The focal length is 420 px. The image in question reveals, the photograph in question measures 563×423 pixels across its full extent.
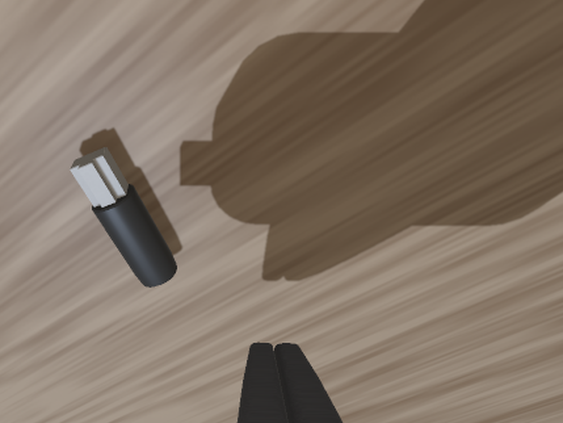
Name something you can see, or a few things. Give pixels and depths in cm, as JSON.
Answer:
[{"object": "plug", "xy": [125, 217], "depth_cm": 12.5}]

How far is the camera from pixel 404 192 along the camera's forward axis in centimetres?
15.7

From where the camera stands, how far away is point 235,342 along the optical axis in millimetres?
185

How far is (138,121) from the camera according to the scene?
0.12 metres

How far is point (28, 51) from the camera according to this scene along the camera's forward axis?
10.6 cm

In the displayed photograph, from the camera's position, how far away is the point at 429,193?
15.9 cm
